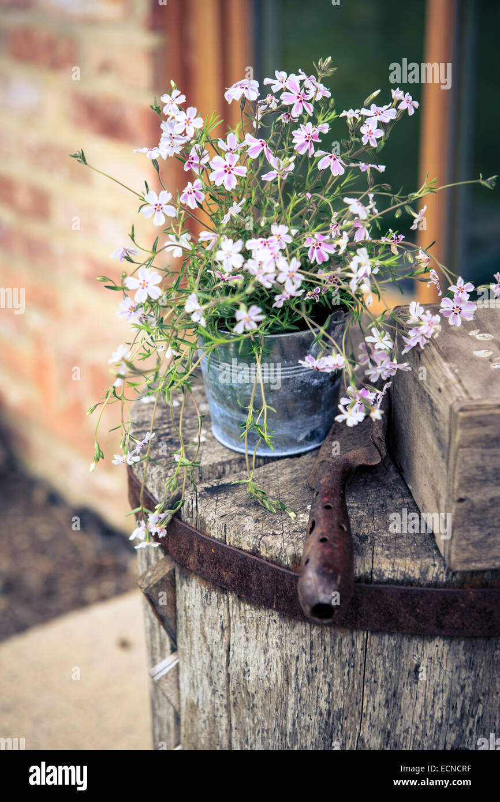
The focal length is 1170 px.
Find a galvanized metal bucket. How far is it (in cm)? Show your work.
Pixel: (281, 392)
Edges: (210, 407), (340, 375)
Size in pixels = √((340 − 210)² + (407 − 375)²) = 134 px
Physical size ≈ 10.2 cm
Depth = focal length × physical size / size in pixels = 1170 × 10.2 / 134 = 89.1 cm
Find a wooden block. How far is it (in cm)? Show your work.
Pixel: (161, 593)
Edges: (156, 563), (174, 648)
Size in pixels = √((174 − 156)² + (648 − 563)²) = 87 px
Physical size ≈ 6.9 cm
Depth = focal length × physical size / size in pixels = 1170 × 6.9 / 87 = 92.8 cm
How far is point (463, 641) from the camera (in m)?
0.846
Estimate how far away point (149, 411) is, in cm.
102.7
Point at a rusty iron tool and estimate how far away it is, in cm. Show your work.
Pixel: (335, 517)
Edges: (315, 621), (384, 397)
Size in pixels = √((384 − 315)² + (621 − 397)²) = 234 px
Physical size ≈ 16.4 cm
Depth = focal length × physical size / size in pixels = 1170 × 16.4 / 234 = 82.0 cm
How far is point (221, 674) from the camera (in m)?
0.915
